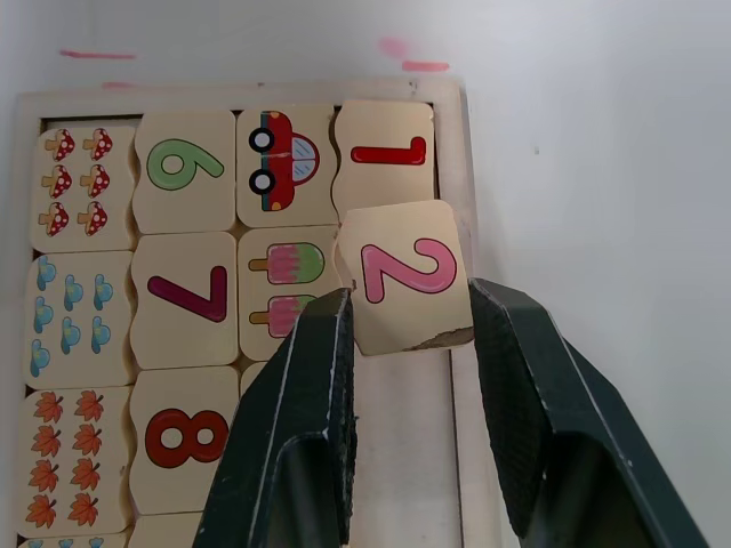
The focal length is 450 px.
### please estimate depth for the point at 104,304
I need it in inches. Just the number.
4.7

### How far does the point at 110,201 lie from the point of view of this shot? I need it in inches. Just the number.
4.9

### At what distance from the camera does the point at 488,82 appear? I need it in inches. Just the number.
5.3

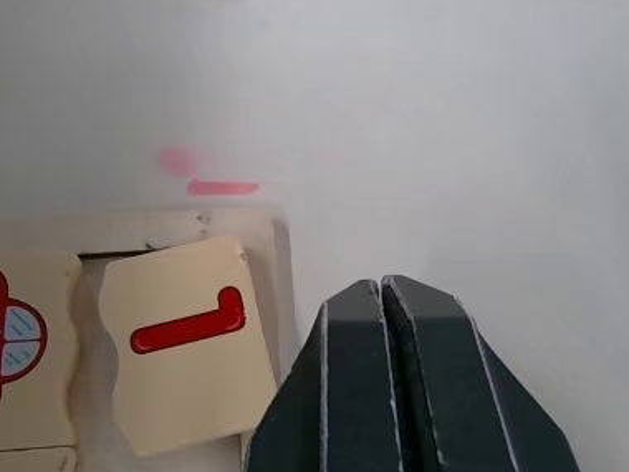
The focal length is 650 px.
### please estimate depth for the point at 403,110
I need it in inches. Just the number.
5.7

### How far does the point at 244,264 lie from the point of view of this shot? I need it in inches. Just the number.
4.9

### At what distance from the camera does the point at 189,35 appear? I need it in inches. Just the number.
5.9

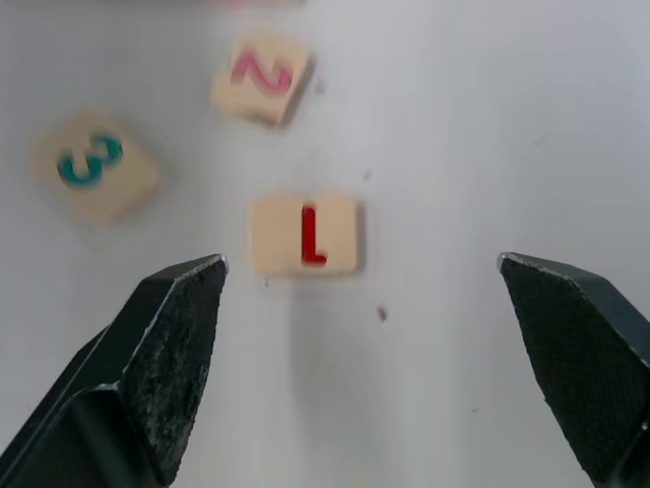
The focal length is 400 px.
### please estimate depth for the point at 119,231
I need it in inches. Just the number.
5.2

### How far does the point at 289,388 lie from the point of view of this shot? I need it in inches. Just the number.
4.9

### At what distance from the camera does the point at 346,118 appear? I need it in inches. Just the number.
5.9

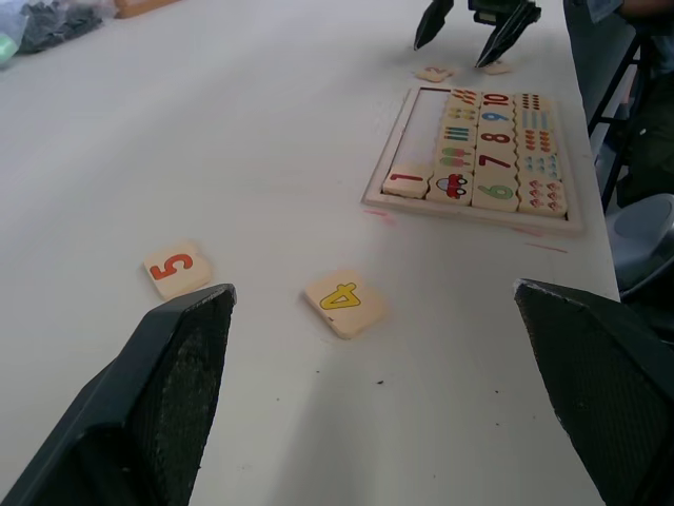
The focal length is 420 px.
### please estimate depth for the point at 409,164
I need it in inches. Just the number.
11.7

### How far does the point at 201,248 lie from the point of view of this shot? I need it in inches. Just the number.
9.7

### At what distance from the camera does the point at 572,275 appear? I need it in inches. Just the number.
8.7

